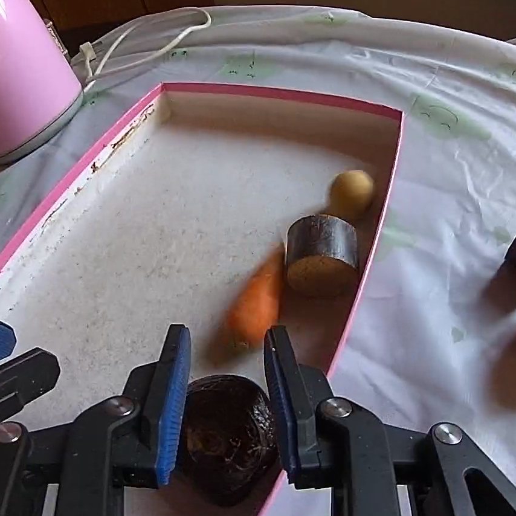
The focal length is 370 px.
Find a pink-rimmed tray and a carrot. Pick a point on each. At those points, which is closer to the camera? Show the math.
Pink-rimmed tray: at (148, 237), depth ≈ 21.5 cm
Carrot: at (252, 313), depth ≈ 15.0 cm
Depths: 15.0 < 21.5
Closer to the camera: carrot
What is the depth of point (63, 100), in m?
0.351
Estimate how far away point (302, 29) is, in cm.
33.7
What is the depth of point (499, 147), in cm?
19.9
